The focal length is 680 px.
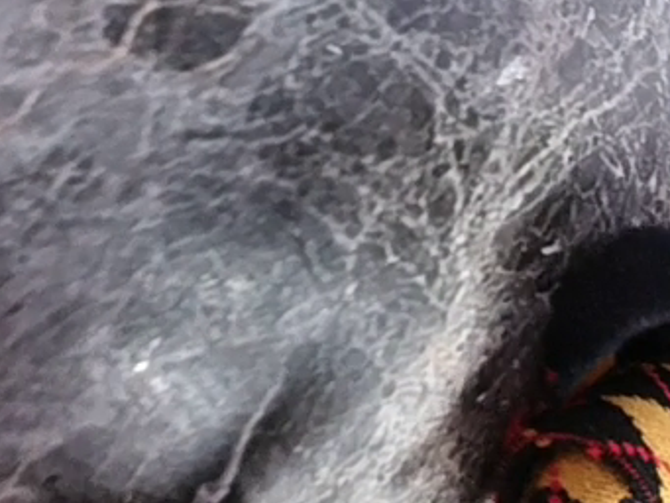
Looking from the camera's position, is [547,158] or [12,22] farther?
[547,158]

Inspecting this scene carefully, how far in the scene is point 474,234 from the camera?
0.402ft

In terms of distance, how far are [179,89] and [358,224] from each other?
3.6cm

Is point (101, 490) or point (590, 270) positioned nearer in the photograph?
point (101, 490)

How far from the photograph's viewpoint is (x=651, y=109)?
0.158 metres

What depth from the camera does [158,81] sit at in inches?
3.11

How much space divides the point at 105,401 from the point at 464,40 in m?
0.081

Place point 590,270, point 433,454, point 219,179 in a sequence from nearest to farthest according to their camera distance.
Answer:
1. point 219,179
2. point 433,454
3. point 590,270

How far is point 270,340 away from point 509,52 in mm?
68

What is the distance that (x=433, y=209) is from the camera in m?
0.114

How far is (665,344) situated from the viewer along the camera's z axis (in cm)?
14.1

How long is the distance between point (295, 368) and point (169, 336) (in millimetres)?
23

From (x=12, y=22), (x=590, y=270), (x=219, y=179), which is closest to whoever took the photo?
(x=12, y=22)

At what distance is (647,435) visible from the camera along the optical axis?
0.396ft

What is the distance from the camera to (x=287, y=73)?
9.0 centimetres

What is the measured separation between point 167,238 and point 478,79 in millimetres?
62

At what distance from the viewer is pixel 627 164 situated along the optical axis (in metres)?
0.154

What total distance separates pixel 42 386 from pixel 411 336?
6.4 centimetres

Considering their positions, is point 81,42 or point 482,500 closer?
point 81,42

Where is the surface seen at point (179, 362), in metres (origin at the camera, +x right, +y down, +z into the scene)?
(-0.021, 0.015, 0.090)

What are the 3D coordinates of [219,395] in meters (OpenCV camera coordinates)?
(-0.017, 0.021, 0.095)

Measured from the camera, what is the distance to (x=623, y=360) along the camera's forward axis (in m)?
0.140

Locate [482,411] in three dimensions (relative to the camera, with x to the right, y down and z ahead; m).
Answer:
(0.030, 0.034, 0.136)
